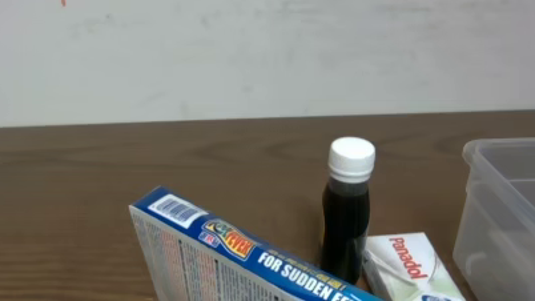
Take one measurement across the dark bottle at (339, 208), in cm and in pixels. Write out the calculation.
Real size ≈ 3.1 cm
Edge pixels: (324, 207), (369, 211)
Size in the image = √((369 − 324)² + (211 − 207)²) = 45 px
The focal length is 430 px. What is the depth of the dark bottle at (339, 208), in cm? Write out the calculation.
Distance from the camera = focal length × real size ÷ size in the image = 430 × 3.1 ÷ 45 = 29.6 cm
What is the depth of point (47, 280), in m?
0.35
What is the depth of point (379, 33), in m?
0.55
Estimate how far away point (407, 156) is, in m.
0.50
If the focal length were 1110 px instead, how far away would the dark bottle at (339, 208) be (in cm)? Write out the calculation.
Distance from the camera = focal length × real size ÷ size in the image = 1110 × 3.1 ÷ 45 = 76.5 cm
